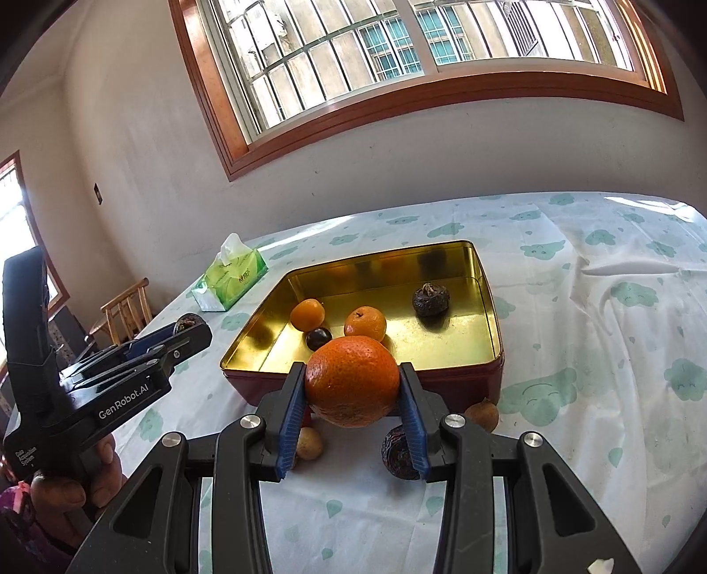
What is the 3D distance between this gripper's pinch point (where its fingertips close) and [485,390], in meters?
0.089

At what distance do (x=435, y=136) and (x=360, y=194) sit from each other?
10.74 inches

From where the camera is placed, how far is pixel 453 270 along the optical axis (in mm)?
296

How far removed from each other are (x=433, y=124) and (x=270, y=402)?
26.75 inches

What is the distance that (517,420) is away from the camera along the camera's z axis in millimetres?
147

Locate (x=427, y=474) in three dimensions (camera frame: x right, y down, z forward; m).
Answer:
(0.021, 0.049, 0.064)

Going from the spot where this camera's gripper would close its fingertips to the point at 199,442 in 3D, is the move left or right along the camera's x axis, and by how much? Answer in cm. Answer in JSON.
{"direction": "left", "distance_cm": 5.0}

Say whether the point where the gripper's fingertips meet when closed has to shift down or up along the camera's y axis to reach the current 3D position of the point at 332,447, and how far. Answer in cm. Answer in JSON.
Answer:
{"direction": "down", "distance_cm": 7.3}

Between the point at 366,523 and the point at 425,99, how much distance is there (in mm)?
734

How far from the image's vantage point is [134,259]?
1713mm

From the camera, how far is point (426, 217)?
0.493 m

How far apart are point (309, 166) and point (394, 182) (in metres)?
0.263

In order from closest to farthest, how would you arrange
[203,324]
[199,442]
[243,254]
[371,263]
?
[199,442] < [203,324] < [371,263] < [243,254]

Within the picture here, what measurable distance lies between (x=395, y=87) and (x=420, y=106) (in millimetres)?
119

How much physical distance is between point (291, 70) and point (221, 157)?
1.412 ft

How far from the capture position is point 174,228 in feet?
3.972

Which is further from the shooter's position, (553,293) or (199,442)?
(553,293)

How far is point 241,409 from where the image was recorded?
24.0cm

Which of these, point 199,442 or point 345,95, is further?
point 345,95

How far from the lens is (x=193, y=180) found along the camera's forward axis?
0.947 metres

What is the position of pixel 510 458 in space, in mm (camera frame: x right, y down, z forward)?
(48, 48, 62)

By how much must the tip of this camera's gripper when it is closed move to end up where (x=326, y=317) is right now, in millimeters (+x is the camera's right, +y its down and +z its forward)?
(-31, -17, 195)

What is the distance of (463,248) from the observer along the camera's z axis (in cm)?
27.5

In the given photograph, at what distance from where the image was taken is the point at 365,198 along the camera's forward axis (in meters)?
0.734

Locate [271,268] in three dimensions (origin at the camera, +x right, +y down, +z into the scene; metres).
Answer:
(-0.164, -0.065, 0.533)

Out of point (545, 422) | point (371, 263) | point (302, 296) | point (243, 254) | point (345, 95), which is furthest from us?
point (345, 95)

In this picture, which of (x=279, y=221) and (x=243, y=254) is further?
(x=279, y=221)
